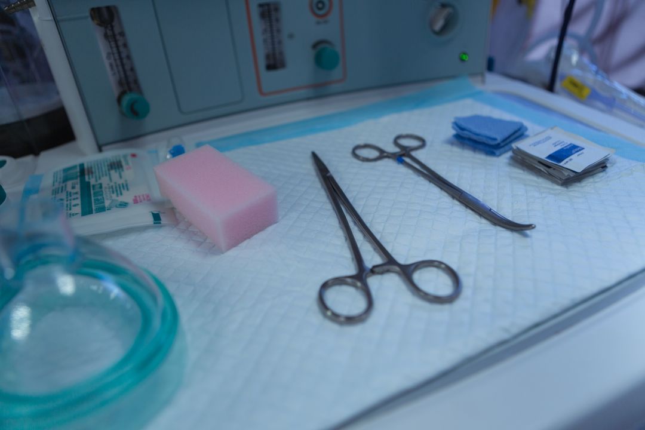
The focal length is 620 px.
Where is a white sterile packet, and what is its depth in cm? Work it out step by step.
Pixel: (106, 192)
Edge pixels: (25, 188), (169, 202)
Apparent span = √((169 - 25)² + (202 - 188)²) = 145 px
Real span ≈ 9.5 cm
Distance from the camera = focal length × real span / apparent span = 620 × 9.5 / 145 = 40.6 cm
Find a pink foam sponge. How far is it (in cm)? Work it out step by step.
Pixel: (218, 195)
Edge pixels: (159, 164), (269, 225)
Apparent span = √((269 - 159)² + (225 - 164)²) = 126 px
Real span ≈ 7.3 cm
Distance from the camera = focal length × real span / apparent span = 620 × 7.3 / 126 = 35.9 cm
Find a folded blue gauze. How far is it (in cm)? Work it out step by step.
Pixel: (488, 129)
Edge pixels: (452, 126), (524, 132)
Apparent span = √((524 - 452)² + (132 - 126)²) = 72 px
Real span ≈ 5.0 cm
Distance from the camera = focal length × real span / apparent span = 620 × 5.0 / 72 = 43.1 cm
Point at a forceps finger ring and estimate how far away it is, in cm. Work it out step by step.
Pixel: (371, 147)
Edge pixels: (352, 150), (390, 154)
Apparent span = √((390 - 352)² + (154 - 150)²) = 38 px
Real span ≈ 2.7 cm
Distance from the camera = focal length × real span / apparent span = 620 × 2.7 / 38 = 44.1 cm
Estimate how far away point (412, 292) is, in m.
0.31
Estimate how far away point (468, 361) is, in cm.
28.5
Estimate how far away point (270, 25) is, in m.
0.45
